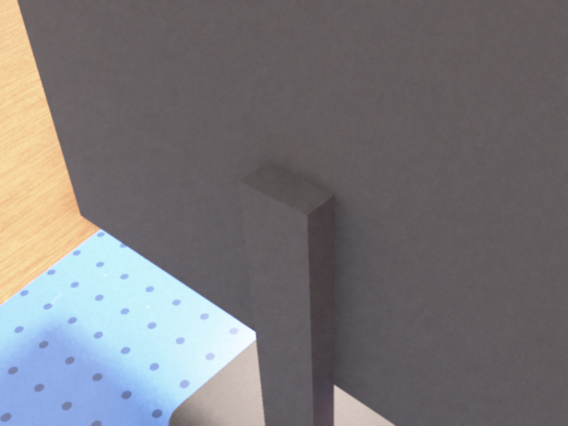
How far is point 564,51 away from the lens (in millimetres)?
267

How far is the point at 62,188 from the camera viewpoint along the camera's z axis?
2396mm

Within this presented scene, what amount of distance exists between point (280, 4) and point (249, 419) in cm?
38.0

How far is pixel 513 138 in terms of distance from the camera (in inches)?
11.90

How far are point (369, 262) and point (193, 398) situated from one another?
282 millimetres

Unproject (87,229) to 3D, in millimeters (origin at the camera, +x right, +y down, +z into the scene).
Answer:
(-640, 53, 2210)

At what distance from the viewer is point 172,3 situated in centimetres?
42.0

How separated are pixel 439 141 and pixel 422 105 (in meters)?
0.020

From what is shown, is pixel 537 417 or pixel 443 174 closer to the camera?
pixel 443 174

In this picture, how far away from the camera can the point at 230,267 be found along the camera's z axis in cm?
53.8

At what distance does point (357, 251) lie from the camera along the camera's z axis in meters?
0.418

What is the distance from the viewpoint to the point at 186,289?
2.443ft

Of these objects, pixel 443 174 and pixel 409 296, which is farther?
pixel 409 296

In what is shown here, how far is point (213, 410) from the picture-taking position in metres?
0.609

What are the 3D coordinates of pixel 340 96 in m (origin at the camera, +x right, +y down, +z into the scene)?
(0.030, -0.062, 0.362)

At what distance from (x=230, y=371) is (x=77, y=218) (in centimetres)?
174.0

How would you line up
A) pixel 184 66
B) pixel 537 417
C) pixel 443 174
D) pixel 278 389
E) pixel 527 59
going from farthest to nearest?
1. pixel 278 389
2. pixel 184 66
3. pixel 537 417
4. pixel 443 174
5. pixel 527 59

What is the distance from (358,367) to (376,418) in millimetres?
135

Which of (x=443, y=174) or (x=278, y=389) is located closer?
(x=443, y=174)

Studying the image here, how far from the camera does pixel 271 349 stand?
50.1 centimetres

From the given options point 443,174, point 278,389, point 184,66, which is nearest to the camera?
point 443,174

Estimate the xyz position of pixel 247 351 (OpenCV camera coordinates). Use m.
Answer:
(-0.036, 0.134, 0.660)

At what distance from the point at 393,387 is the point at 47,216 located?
2011 millimetres
